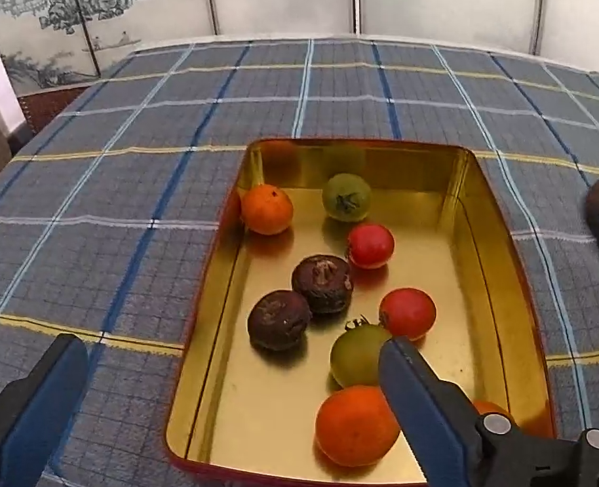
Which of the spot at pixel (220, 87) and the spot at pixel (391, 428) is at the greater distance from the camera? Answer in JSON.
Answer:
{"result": "spot at pixel (220, 87)"}
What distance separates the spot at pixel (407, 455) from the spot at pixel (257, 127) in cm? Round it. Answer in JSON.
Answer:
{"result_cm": 33}
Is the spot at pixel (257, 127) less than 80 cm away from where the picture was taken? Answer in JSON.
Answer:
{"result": true}
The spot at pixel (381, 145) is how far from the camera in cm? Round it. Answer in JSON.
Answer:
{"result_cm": 29}
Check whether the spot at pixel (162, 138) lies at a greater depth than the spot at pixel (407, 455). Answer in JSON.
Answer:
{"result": true}
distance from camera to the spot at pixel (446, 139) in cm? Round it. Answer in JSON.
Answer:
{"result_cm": 38}
